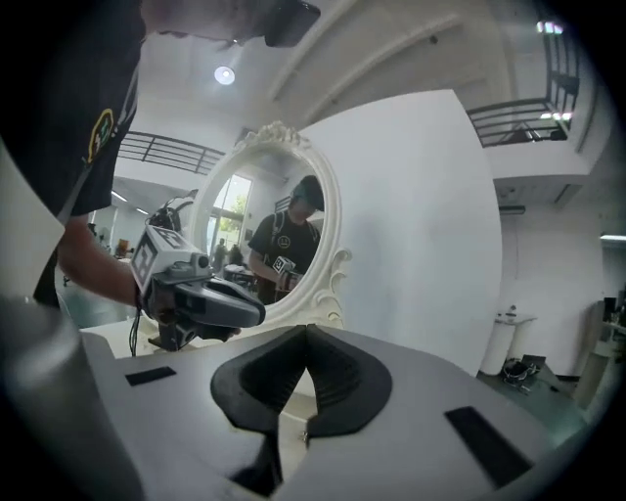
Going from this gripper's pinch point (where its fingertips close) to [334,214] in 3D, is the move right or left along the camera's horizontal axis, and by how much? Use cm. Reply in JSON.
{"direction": "right", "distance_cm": 6.7}

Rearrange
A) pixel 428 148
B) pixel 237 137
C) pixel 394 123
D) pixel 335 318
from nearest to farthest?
pixel 335 318 → pixel 428 148 → pixel 394 123 → pixel 237 137

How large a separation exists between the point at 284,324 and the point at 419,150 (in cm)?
85.5

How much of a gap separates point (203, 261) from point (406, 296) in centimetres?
59.3

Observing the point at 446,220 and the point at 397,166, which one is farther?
the point at 397,166

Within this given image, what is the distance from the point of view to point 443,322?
35.7 cm

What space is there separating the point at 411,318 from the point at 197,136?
5.361 meters

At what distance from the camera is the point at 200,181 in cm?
290.6

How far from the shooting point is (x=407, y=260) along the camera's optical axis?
1.622 ft

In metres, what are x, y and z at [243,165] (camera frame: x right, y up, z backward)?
(-0.282, 0.342, -0.525)

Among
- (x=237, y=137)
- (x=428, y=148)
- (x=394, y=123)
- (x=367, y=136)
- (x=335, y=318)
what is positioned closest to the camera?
(x=335, y=318)

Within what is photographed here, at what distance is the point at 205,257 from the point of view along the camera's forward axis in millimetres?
185

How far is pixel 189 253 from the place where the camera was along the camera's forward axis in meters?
0.169

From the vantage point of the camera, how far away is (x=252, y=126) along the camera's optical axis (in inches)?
146.49

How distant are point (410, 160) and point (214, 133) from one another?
16.468ft

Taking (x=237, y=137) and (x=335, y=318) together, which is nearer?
(x=335, y=318)

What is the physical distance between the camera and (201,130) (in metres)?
2.864

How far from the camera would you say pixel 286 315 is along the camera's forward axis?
0.379 metres

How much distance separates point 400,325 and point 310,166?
649 millimetres

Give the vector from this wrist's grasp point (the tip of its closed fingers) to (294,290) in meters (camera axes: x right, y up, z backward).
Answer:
(-0.040, -0.056, -0.282)

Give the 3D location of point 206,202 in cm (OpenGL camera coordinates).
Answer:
(-40.8, 18.4, -48.8)

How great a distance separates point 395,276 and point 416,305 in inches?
5.14

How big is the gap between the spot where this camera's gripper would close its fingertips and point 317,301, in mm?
285

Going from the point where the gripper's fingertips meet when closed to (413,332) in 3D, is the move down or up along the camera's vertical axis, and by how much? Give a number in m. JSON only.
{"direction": "down", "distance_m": 0.238}

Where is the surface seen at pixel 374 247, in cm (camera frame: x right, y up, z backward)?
(26.6, 1.1, -60.9)

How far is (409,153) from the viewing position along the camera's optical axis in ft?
1.749

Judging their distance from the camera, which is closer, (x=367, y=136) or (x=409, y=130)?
(x=409, y=130)
